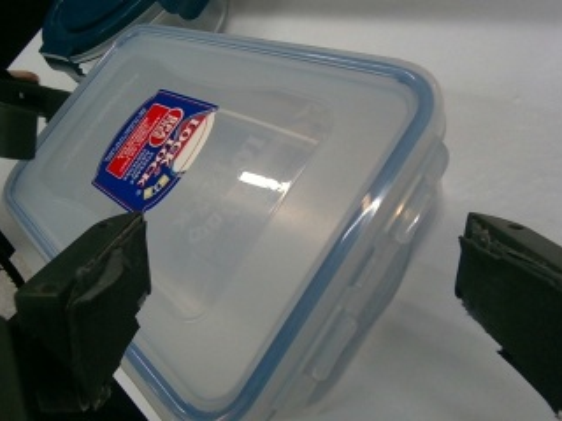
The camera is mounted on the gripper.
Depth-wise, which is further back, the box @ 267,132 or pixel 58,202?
pixel 58,202
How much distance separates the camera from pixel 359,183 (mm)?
105
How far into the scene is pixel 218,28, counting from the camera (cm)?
29.4
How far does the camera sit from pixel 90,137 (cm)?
17.9
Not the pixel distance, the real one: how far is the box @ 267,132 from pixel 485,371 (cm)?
11.1
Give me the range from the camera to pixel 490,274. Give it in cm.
8.3
